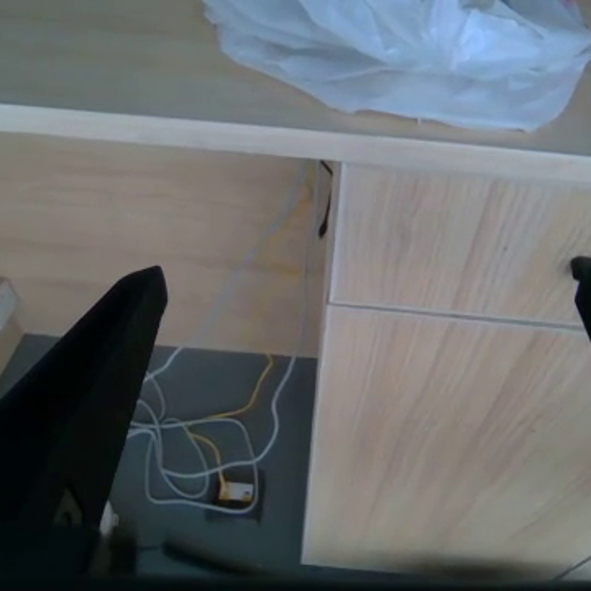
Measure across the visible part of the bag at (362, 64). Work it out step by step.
True span ≈ 20.1 cm
Edge pixels: (243, 64), (585, 64)
Span in pixels = 585 - 243 = 342 px
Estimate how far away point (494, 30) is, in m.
0.246
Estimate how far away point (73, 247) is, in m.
1.020
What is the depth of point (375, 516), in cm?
72.8
